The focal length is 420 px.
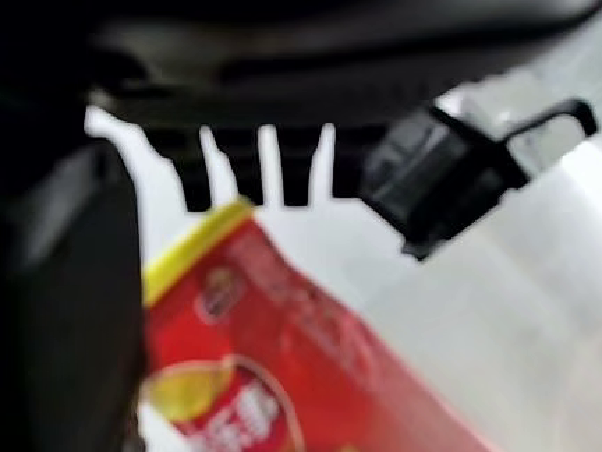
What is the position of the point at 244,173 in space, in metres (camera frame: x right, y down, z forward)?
(-0.017, -0.016, 0.122)

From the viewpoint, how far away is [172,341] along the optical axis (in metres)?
0.140

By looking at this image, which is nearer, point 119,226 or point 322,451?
point 119,226

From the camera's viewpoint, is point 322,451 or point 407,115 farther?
point 322,451

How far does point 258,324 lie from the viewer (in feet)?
0.470

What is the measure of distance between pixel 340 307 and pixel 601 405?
0.667 ft

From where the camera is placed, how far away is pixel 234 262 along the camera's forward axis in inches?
5.77

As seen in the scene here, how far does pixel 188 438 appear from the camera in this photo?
14.3 centimetres

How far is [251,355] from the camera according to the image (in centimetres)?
14.2

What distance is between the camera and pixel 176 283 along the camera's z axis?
0.142 meters

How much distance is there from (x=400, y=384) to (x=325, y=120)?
10.9 centimetres

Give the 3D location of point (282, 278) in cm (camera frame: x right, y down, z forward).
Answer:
(-0.7, 1.9, 15.1)

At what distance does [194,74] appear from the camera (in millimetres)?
59

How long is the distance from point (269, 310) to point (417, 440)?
0.213 feet

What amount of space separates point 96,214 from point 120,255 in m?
0.013

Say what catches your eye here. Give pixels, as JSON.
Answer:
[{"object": "red crisp can", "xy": [310, 415]}]

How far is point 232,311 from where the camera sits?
143mm

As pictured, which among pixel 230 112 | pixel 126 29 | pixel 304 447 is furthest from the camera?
pixel 304 447
